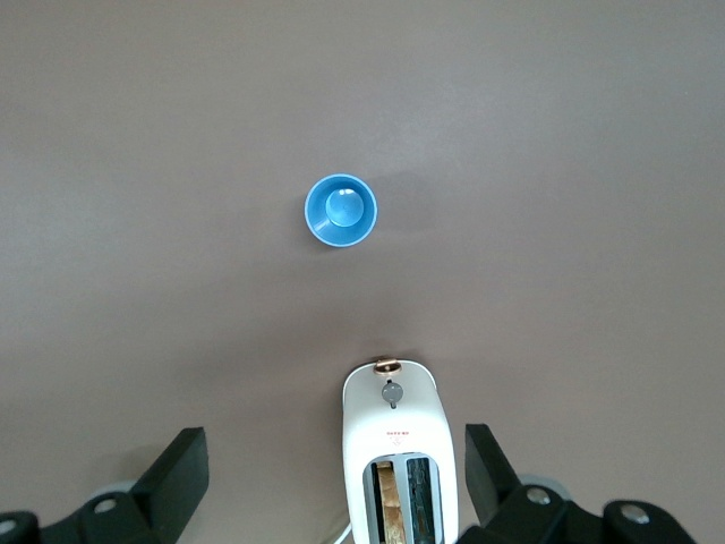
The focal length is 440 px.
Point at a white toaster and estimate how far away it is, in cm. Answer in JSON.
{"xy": [399, 453], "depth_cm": 50.4}
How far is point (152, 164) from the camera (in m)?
0.592
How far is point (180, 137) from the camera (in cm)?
58.5
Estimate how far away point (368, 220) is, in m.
0.553
